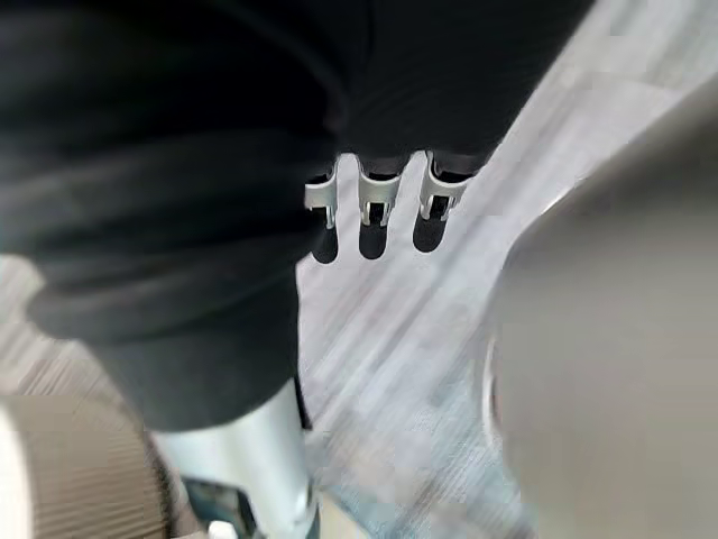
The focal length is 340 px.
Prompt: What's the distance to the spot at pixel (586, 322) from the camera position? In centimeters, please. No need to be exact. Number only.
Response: 15

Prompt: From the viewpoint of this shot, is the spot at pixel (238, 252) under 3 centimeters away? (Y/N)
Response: N.

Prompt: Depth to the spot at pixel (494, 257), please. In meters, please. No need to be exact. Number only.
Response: 0.54

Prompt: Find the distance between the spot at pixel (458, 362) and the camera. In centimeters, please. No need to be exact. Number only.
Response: 52

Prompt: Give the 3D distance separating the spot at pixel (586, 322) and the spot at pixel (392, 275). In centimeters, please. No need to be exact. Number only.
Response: 44

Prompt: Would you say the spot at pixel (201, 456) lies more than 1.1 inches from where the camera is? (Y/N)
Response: Y.

